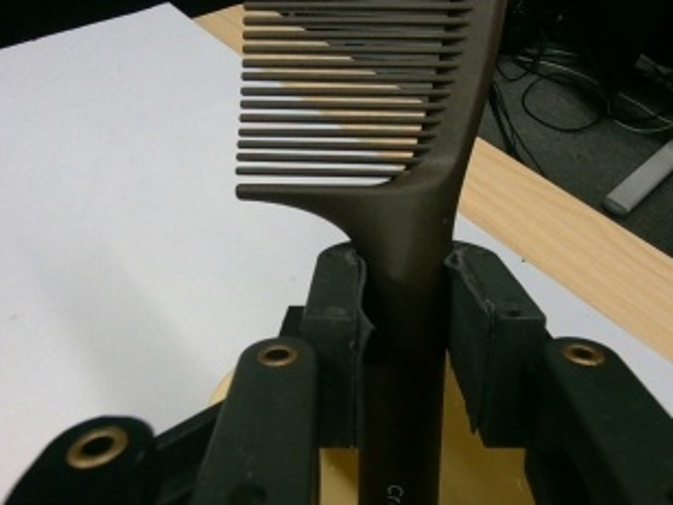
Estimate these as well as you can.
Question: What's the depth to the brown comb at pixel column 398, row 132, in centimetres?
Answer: about 8.0 cm

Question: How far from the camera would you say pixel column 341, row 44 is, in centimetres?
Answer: about 8.1 cm

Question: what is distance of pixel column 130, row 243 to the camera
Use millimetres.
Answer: about 274 mm

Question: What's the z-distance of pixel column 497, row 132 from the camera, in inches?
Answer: about 55.8 in

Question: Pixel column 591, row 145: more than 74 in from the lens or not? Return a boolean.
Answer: false

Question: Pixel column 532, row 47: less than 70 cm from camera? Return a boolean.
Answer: false

